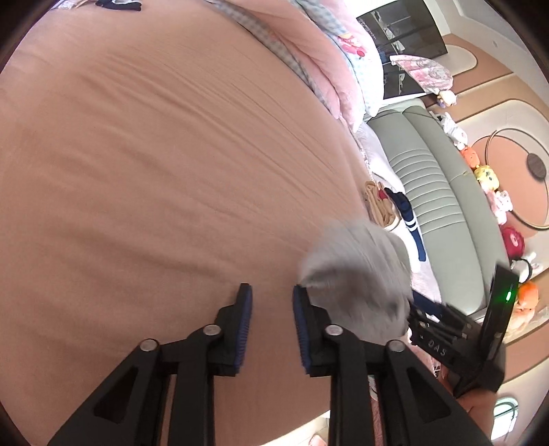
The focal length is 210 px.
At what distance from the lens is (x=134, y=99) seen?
0.372ft

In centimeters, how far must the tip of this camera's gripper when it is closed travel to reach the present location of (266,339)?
3.7

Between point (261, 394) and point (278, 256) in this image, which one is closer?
point (261, 394)

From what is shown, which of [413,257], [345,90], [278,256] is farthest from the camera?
[345,90]

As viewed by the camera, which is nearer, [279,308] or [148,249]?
[148,249]

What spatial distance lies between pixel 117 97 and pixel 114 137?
4.4cm

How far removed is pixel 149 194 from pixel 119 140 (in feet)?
0.146

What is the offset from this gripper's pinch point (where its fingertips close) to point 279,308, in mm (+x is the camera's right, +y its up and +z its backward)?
(6, -21, -22)

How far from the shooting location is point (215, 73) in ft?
0.699

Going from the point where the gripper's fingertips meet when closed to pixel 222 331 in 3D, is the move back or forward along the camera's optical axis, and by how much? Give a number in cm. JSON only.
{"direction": "back", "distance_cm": 5.6}

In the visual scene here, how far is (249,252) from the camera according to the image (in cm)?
15.1

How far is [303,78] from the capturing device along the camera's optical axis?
61.2 centimetres

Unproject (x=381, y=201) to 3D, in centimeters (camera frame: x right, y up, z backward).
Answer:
(26.4, 7.9, -45.7)

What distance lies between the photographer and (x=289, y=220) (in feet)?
0.677

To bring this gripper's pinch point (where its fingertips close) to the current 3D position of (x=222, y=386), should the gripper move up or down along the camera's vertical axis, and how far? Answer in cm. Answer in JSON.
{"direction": "down", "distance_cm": 5.0}

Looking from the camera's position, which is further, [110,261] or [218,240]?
[218,240]

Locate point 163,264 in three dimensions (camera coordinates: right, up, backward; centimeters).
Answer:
(-5.6, -1.6, -10.0)

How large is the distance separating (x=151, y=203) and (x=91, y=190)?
0.123 ft

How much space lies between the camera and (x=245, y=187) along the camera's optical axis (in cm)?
17.5

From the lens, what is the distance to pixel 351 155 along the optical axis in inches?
23.69

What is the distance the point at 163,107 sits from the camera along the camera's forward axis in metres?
0.134

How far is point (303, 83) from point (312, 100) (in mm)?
124

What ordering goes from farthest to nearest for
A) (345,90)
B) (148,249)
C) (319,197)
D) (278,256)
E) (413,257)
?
1. (345,90)
2. (413,257)
3. (319,197)
4. (278,256)
5. (148,249)

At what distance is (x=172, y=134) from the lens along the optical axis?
0.134m

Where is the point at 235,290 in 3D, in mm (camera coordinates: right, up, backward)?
(-22, -35, -129)

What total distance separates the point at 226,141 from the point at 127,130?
9.4cm

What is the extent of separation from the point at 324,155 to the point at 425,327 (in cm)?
34.1
